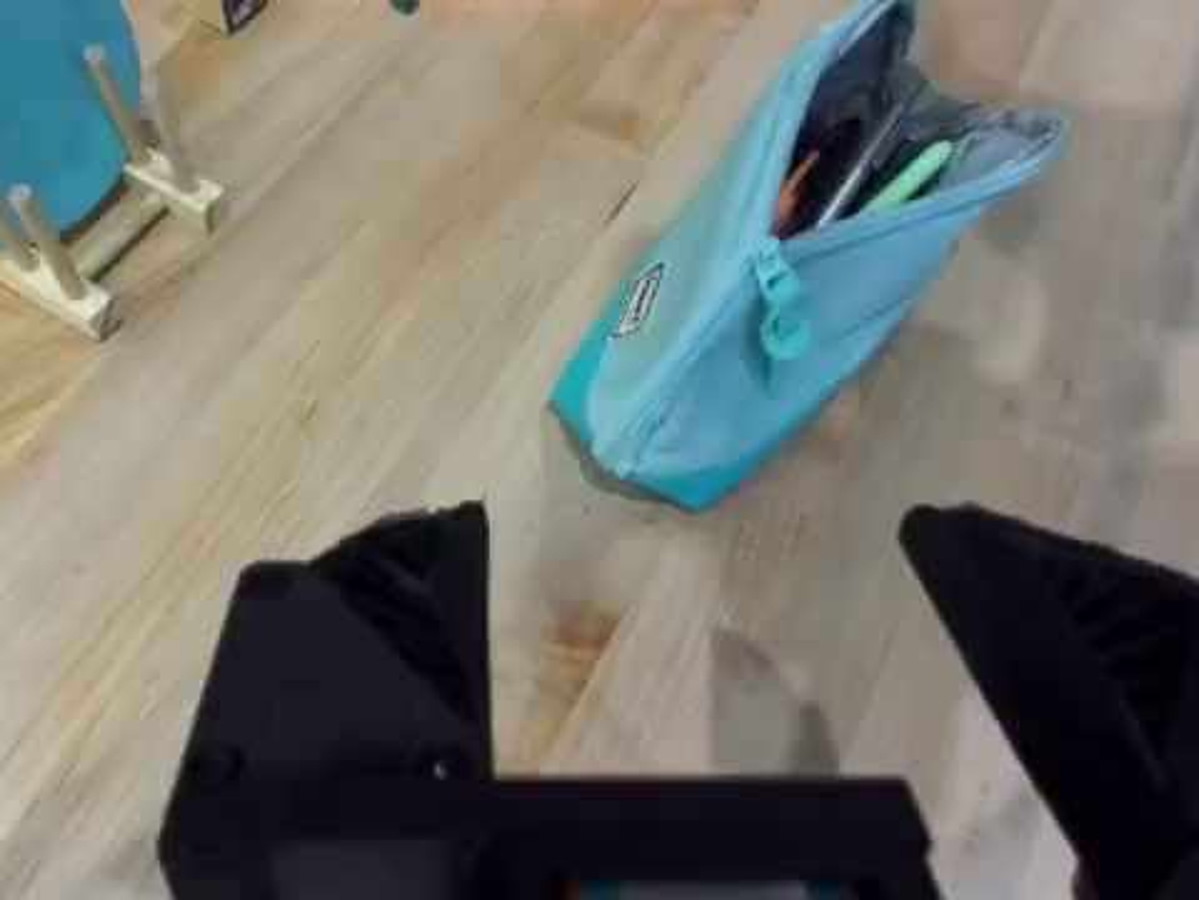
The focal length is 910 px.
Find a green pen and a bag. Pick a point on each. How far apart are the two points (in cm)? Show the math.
Green pen: pixel (935, 163), depth ≈ 38.1 cm
Bag: pixel (753, 316), depth ≈ 29.6 cm
Offset across the image ≈ 12.7 cm
Depth offset = 38.1 − 29.6 = 8.5 cm
Total distance = √(offset across the image² + depth offset²) = √(12.7² + 8.5²) = 15.3 cm
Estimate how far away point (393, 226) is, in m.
0.41
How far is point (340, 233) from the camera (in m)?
0.40
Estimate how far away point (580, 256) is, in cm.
40.6
